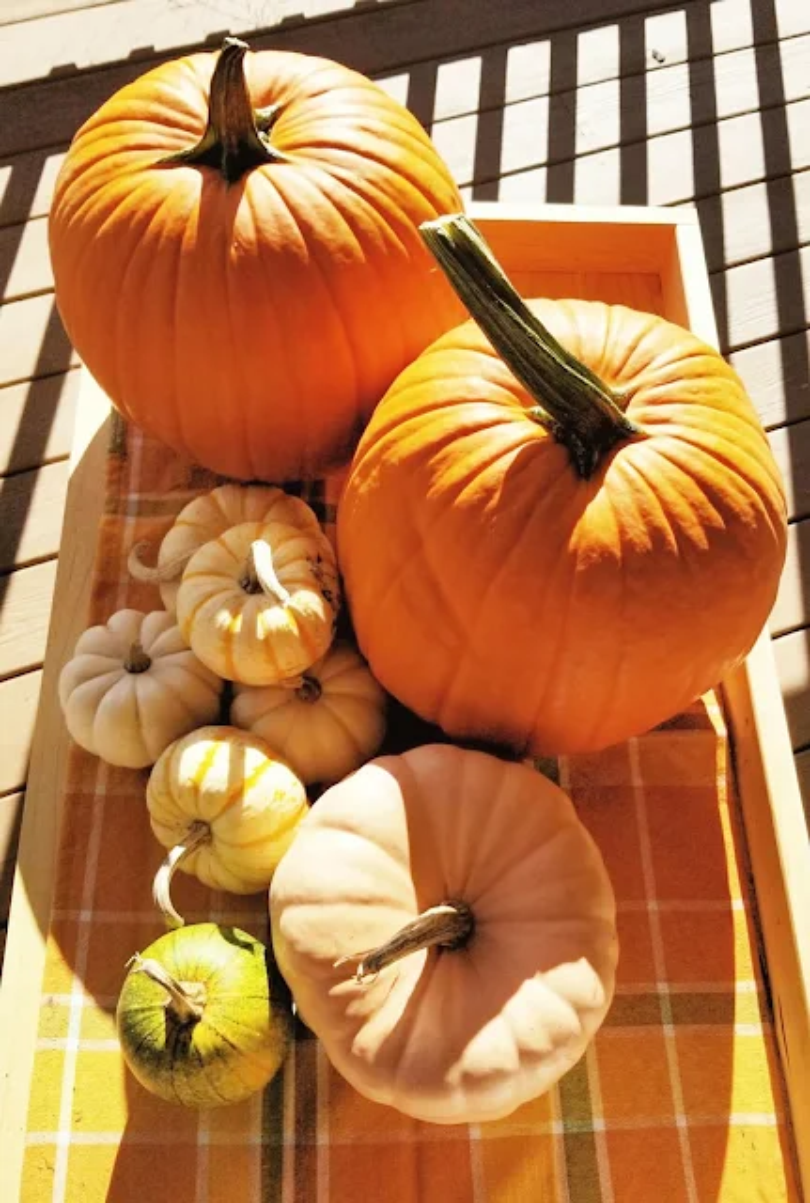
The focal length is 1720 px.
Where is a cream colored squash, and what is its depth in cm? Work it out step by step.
Position in the image: (446, 933)
Edges: (405, 752), (491, 1117)
Span in pixels = √((491 - 405)² + (1117 - 752)²) = 375 px
Physical span ≈ 18.5 cm
Depth = focal length · physical span / span in pixels = 1720 · 18.5 / 375 = 84.9 cm
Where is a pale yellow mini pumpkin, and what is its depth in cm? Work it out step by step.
Position in the image: (222, 811)
Edges: (179, 923), (239, 732)
Span in pixels = √((239 - 179)² + (923 - 732)²) = 200 px
Physical span ≈ 10.5 cm
Depth = focal length · physical span / span in pixels = 1720 · 10.5 / 200 = 90.3 cm
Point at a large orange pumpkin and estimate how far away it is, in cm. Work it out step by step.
Position in the image: (557, 519)
Edges: (557, 301), (557, 752)
Span in pixels = 752 - 301 = 451 px
Physical span ≈ 23.4 cm
Depth = focal length · physical span / span in pixels = 1720 · 23.4 / 451 = 89.2 cm
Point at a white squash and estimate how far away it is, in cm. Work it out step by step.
Position in the image: (209, 529)
Edges: (134, 576), (280, 489)
Span in pixels = √((280 - 134)² + (576 - 489)²) = 170 px
Physical span ≈ 10.0 cm
Depth = focal length · physical span / span in pixels = 1720 · 10.0 / 170 = 101.2 cm
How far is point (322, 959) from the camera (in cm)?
84.0
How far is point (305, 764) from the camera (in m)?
0.94
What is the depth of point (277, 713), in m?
0.94
